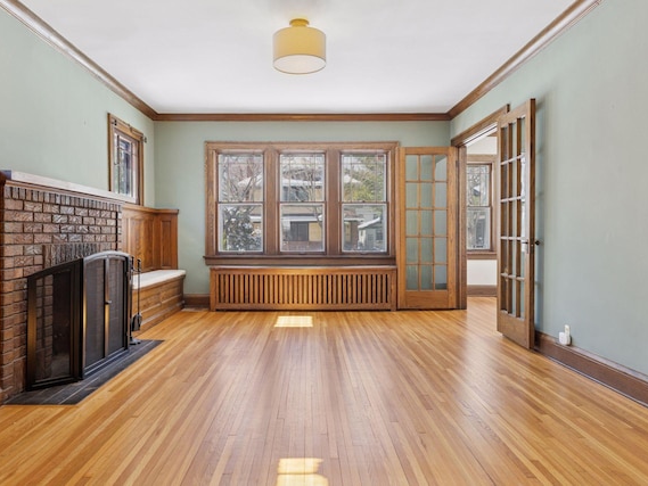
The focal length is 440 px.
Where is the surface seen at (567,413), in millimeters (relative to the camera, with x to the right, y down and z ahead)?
(1453, 1020, 2684)

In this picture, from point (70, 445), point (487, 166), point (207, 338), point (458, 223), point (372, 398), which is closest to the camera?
point (70, 445)

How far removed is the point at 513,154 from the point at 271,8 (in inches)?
107

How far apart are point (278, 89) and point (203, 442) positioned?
14.1ft

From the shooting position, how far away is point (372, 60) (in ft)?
15.0

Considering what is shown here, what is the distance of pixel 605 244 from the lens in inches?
130

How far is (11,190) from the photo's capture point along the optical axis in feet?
9.10

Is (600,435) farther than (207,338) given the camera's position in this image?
No

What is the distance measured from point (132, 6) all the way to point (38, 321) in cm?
250

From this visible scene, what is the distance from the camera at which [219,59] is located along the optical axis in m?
4.48

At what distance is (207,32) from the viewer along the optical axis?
12.7 ft

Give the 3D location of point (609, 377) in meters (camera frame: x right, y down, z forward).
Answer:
(2.00, 0.94, 3.17)

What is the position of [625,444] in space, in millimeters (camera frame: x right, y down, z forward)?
(1532, 1025, 2296)

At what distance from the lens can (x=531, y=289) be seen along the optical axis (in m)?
4.11

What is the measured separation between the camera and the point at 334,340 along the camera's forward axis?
451 cm

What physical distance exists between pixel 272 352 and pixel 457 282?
341 cm

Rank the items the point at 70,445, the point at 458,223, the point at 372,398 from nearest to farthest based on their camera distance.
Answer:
the point at 70,445, the point at 372,398, the point at 458,223

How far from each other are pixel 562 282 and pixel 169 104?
5.22 metres

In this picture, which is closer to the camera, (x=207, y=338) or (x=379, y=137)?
(x=207, y=338)

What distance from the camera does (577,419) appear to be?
2.60m

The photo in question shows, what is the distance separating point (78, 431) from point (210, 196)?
4522 mm

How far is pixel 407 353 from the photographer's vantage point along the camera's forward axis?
4.05 metres

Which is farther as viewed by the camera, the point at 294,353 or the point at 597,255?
the point at 294,353
